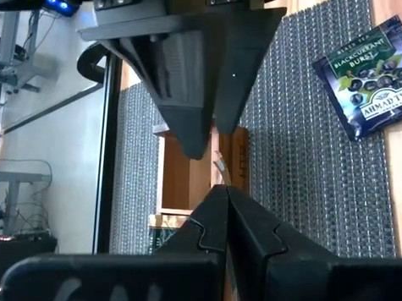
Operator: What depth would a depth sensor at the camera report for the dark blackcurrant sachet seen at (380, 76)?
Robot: 0.7 ft
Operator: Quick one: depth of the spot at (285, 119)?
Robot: 0.8 ft
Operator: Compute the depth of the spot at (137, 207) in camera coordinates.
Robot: 1.2 ft
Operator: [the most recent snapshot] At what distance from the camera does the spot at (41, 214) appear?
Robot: 8.7 ft
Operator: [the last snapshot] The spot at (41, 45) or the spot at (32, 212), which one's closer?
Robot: the spot at (32, 212)
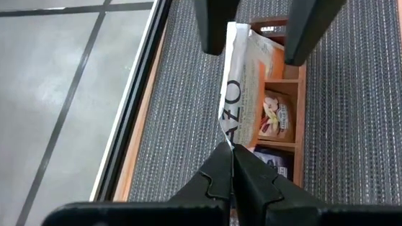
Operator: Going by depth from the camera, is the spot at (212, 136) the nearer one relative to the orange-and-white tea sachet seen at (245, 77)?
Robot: nope
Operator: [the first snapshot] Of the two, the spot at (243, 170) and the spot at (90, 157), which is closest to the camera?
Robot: the spot at (243, 170)
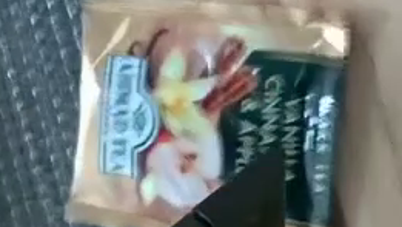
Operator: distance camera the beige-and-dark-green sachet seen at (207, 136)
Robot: 0.4 ft
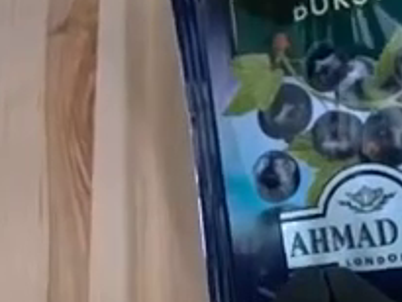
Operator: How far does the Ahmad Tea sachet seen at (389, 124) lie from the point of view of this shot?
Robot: 0.3 ft
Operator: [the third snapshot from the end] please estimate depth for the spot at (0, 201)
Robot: 5.3 ft
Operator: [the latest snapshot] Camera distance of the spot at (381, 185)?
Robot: 0.3 ft
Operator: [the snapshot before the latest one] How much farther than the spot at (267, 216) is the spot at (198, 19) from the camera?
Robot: 0.2 ft
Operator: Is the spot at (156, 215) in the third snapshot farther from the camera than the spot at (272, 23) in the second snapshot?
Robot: nope
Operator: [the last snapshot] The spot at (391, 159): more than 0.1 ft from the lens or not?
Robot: yep
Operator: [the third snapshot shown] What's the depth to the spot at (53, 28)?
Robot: 0.5 ft
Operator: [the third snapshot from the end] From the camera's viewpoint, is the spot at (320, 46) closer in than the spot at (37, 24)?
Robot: yep
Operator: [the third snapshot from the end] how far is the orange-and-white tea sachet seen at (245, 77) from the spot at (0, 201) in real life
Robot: 7.0 ft
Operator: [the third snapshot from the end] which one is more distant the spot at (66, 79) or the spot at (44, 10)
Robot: the spot at (44, 10)
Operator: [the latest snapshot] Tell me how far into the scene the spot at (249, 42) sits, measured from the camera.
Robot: 0.4 ft
